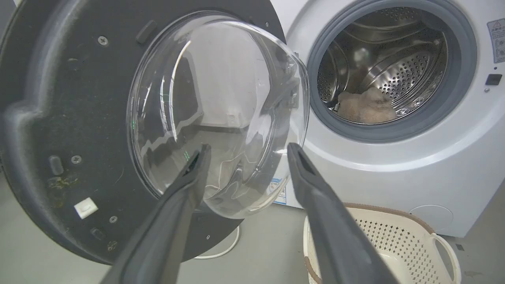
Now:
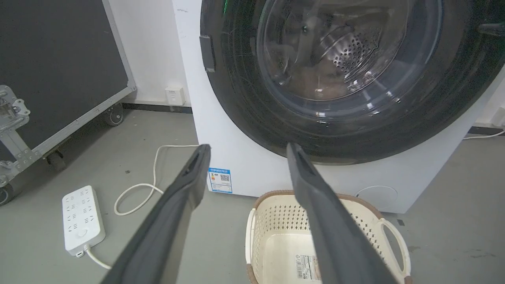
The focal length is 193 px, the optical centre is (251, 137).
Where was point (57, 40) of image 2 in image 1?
hidden
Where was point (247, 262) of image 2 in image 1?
[305, 255]
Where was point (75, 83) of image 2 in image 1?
hidden
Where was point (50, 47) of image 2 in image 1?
hidden
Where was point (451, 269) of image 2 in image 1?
out of view
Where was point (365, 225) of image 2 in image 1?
[417, 241]
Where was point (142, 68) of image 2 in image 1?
[209, 97]
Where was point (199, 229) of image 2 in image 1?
[258, 233]
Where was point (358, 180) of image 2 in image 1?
[410, 199]
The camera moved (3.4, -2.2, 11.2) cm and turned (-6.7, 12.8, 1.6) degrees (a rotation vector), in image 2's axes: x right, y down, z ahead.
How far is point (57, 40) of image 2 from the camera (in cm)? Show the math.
In image 1: hidden, so can't triangulate
Depth ≈ 65.8 cm
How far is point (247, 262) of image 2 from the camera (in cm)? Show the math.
In image 1: (305, 255)
Lens distortion: small
Without the rotation = (305, 255) rotated by (6.7, -12.8, -1.6) degrees = (261, 222)
Disparity in y = 222 − 262 = -40 px
Pixels from centre = 222 − 137 = 85 px
Depth = (focal length × move down − pixels from centre × move ahead) ÷ disparity = (193 × (-2.2) − 85 × 11.2) ÷ (-40) = (-424.6 − 952) ÷ (-40) = -1376.6 ÷ (-40) = 34.4 cm
